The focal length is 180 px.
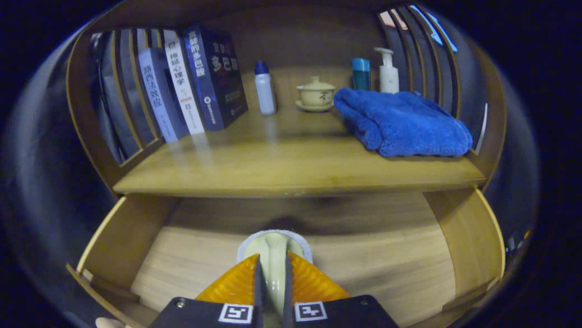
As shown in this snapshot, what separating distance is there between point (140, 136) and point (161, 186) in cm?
16.8

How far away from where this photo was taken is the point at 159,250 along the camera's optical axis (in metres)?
0.209

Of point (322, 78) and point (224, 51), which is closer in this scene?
point (224, 51)

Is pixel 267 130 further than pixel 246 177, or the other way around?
pixel 267 130

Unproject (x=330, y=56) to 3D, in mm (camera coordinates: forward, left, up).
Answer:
(372, -102, 308)

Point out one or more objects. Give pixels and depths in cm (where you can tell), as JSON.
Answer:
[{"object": "small container", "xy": [360, 72], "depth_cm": 32.3}, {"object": "pale brush", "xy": [274, 252]}, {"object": "lidded cup", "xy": [315, 93], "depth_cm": 33.4}, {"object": "countertop", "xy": [296, 171], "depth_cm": 17.7}, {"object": "open drawer", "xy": [393, 257], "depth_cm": 18.4}, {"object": "pump bottle", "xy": [388, 71], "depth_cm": 31.2}]

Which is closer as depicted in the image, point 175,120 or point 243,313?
point 243,313

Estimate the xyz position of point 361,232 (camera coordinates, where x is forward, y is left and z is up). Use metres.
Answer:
(0.230, -0.103, -0.107)

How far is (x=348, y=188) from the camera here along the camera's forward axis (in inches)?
5.98

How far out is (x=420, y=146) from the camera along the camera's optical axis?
16.9 cm

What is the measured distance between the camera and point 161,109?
0.273m

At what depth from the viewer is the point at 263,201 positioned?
30.5 centimetres

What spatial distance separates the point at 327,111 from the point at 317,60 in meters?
0.169

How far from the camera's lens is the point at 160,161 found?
0.779 ft

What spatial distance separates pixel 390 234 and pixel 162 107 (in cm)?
45.6

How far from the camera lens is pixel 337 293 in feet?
0.240

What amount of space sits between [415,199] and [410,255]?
0.430 feet

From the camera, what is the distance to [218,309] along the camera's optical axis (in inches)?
1.97
